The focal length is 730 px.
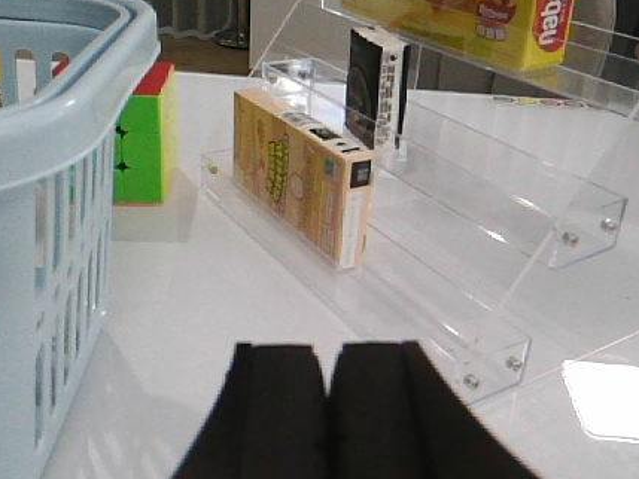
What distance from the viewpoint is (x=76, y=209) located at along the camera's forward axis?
310 mm

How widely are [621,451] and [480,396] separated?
7.2 cm

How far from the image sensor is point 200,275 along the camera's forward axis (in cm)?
49.0

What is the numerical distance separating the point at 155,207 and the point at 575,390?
1.076 feet

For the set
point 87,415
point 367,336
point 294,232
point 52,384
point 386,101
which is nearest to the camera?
point 52,384

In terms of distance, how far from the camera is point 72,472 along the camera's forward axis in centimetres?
34.0

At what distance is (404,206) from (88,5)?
1.004ft

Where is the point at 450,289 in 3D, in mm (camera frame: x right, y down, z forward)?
(88, 33, 498)

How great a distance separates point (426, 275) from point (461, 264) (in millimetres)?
33

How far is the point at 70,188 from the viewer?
320 mm

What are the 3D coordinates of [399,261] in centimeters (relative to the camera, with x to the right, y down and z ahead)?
(5.7, 1.5, 52.2)

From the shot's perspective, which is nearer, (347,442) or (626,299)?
(347,442)

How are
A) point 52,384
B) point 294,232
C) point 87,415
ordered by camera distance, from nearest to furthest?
point 52,384 → point 87,415 → point 294,232

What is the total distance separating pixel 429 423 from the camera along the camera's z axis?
9.0 centimetres

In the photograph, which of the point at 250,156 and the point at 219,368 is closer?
the point at 219,368

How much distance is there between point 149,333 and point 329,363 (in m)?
0.107

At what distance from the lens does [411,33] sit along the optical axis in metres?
0.507

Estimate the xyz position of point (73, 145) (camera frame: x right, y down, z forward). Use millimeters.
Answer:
(-76, -29, 227)

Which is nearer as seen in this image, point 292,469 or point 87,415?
point 292,469

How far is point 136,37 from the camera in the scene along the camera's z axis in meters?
0.306

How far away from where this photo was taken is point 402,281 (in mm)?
499

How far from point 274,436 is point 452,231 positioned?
1.609ft

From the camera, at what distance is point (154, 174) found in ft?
1.841
